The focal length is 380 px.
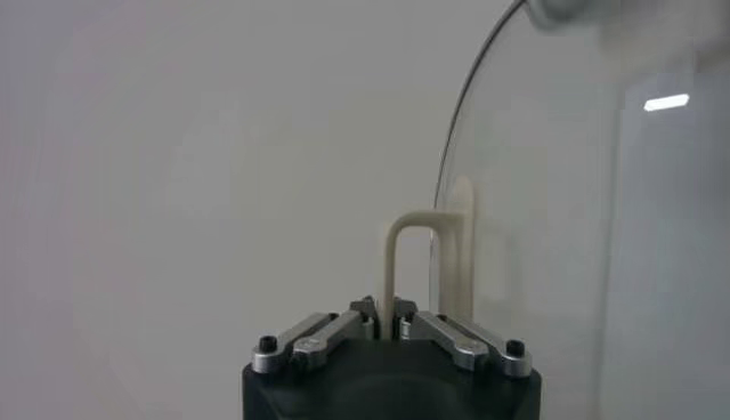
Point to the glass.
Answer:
(536, 229)

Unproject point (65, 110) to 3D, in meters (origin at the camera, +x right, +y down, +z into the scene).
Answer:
(-0.481, -0.162, 0.593)

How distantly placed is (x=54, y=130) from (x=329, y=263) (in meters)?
0.492

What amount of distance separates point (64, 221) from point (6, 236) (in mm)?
105

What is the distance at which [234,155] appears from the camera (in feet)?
1.872

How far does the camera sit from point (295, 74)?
1.825ft

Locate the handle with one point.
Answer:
(389, 264)

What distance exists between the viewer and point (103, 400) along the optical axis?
0.609 m

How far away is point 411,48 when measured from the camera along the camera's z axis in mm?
540

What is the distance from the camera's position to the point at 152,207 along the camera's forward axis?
1.932 ft

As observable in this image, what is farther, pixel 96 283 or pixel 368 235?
pixel 96 283

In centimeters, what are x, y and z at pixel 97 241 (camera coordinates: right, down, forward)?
(-43.5, 4.8, 59.9)

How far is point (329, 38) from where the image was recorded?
1.803 feet

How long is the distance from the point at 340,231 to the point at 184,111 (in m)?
0.305

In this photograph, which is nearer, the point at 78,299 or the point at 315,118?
the point at 315,118

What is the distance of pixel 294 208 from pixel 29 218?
1.466 ft

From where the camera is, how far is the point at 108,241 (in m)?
0.598

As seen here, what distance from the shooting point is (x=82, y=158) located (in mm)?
595

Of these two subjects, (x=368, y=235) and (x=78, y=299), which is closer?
(x=368, y=235)
